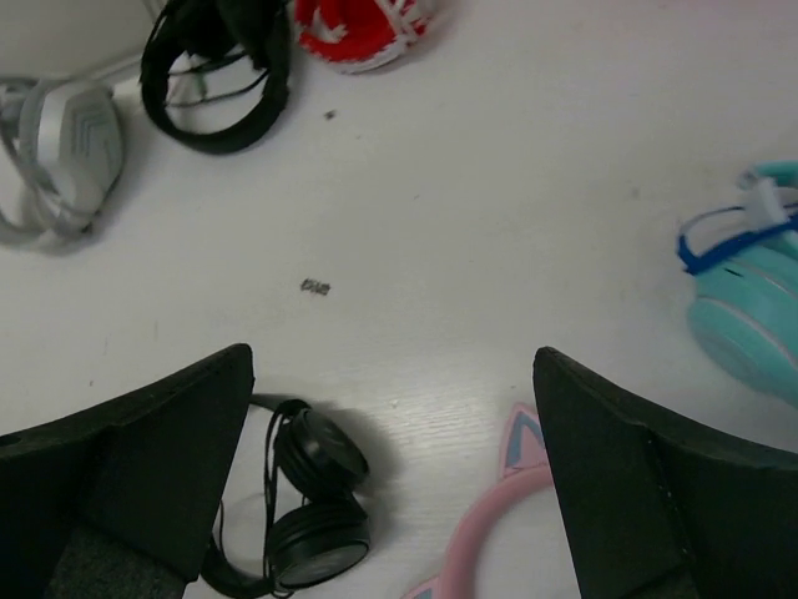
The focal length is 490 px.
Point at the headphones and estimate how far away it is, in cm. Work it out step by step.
Position in the image: (59, 124)
Edges: (61, 80), (61, 237)
Span in pixels = 237 - 80 = 157 px
Physical span ≈ 15.3 cm
Distance = focal length · physical span / span in pixels = 490 · 15.3 / 157 = 47.8 cm
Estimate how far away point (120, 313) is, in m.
0.489
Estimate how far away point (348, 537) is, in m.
0.311
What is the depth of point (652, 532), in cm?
7.7
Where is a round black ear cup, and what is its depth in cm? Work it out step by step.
Position in the image: (317, 542)
Edges: (268, 557), (368, 530)
Span in pixels = √((368 - 268)² + (557 - 530)²) = 104 px
Physical span ≈ 6.5 cm
Distance = focal length · physical span / span in pixels = 490 · 6.5 / 104 = 30.6 cm
